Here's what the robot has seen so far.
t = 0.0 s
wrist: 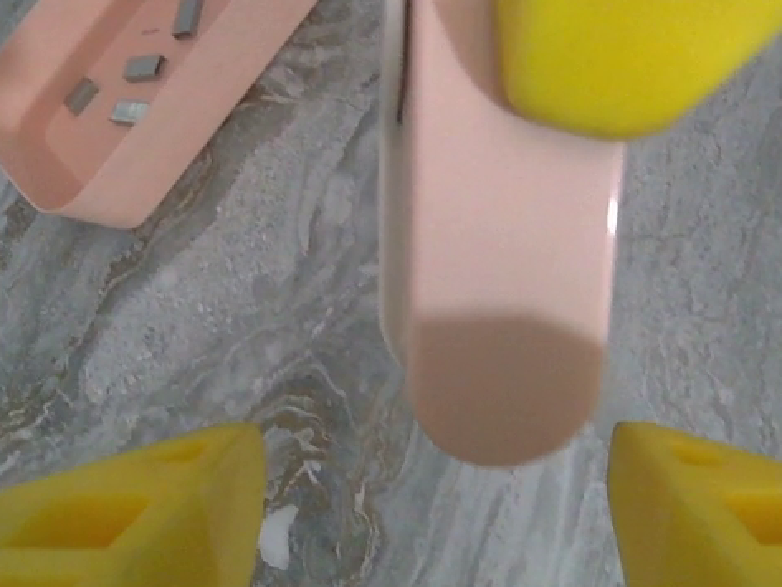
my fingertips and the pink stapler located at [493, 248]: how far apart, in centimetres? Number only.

4.2

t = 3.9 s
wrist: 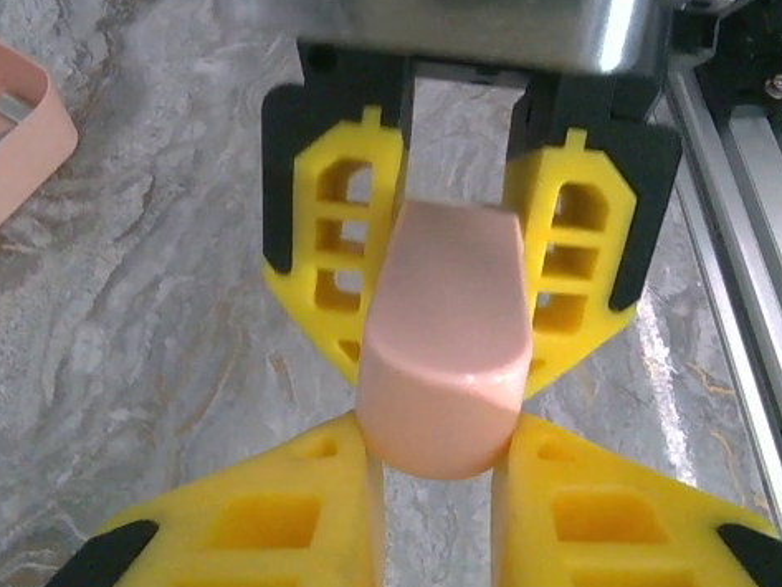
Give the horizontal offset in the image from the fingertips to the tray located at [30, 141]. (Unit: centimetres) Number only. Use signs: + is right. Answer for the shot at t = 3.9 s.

-19.8

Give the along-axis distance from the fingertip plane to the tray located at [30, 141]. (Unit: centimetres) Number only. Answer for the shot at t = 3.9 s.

23.0

